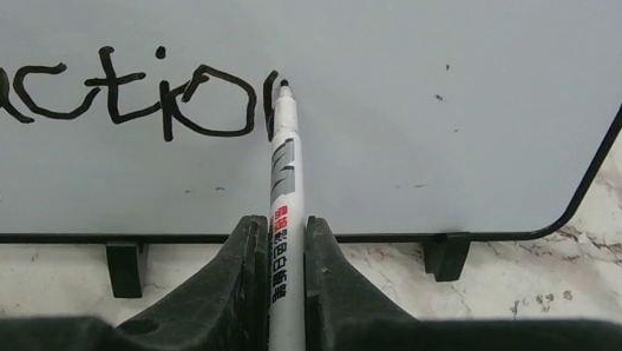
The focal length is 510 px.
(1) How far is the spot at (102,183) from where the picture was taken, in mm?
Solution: approximately 216 mm
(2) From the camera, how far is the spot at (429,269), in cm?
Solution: approximately 27.6 cm
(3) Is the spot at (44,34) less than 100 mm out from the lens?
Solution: no
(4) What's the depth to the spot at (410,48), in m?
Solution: approximately 0.196 m
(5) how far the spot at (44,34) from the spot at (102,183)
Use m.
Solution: approximately 0.067 m
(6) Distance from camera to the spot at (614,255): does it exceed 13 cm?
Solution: yes
